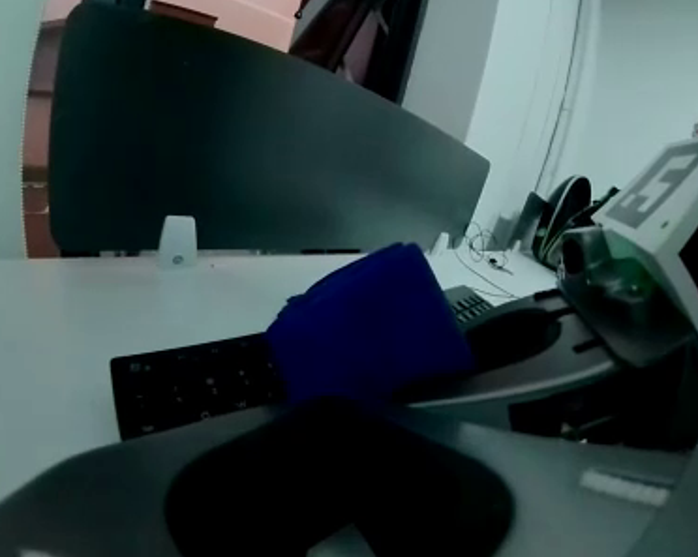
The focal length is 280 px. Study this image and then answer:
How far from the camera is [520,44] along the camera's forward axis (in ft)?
2.158

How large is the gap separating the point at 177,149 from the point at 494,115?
837 mm

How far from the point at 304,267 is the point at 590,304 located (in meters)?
0.335

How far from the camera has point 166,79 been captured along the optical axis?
0.641ft

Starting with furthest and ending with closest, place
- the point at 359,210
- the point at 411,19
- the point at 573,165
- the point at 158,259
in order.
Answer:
the point at 573,165 > the point at 411,19 > the point at 359,210 > the point at 158,259

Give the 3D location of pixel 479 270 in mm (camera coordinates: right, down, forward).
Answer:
(315, -16, 656)

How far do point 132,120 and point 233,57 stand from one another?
4.61 inches

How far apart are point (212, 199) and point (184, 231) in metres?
0.047

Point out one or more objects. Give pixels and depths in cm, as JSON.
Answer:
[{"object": "cloth", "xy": [374, 323], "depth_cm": 12.9}]

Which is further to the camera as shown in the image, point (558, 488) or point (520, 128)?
point (520, 128)

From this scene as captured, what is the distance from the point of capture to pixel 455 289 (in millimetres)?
413

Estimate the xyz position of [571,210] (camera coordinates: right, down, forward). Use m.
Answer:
(0.979, -0.283, 1.055)

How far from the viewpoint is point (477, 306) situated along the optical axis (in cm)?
37.4

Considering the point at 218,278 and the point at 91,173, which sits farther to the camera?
the point at 218,278

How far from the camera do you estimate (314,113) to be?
1.013 ft

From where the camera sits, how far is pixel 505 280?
666 millimetres

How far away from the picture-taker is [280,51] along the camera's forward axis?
0.806 feet

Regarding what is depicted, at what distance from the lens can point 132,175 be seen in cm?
21.9
